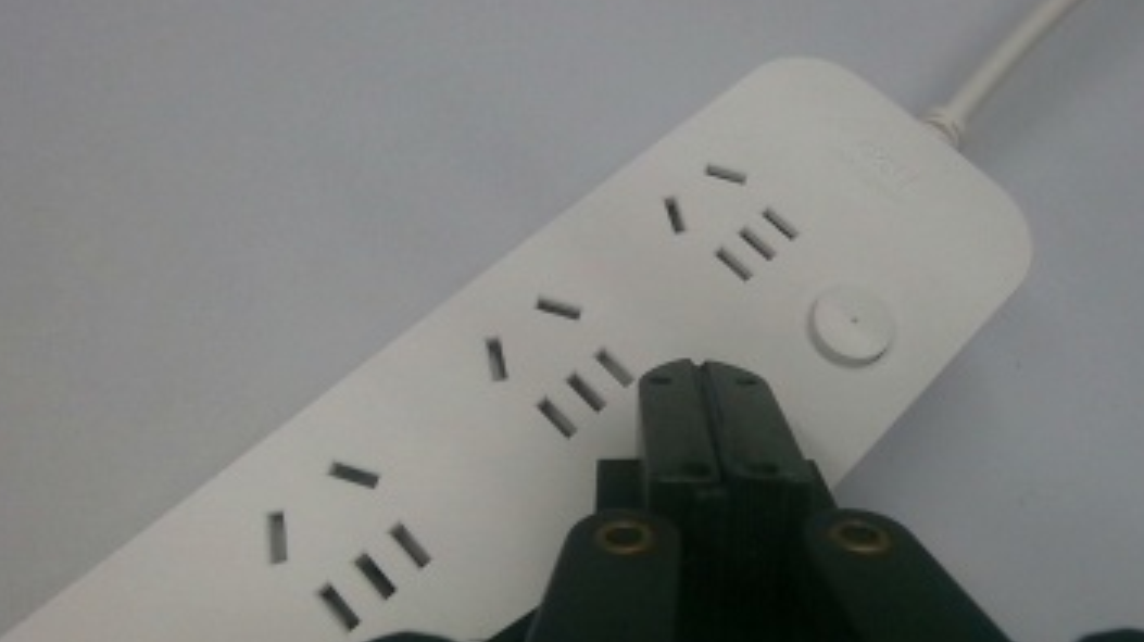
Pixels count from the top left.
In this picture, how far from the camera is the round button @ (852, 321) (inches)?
5 inches
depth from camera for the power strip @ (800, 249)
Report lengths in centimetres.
13 centimetres
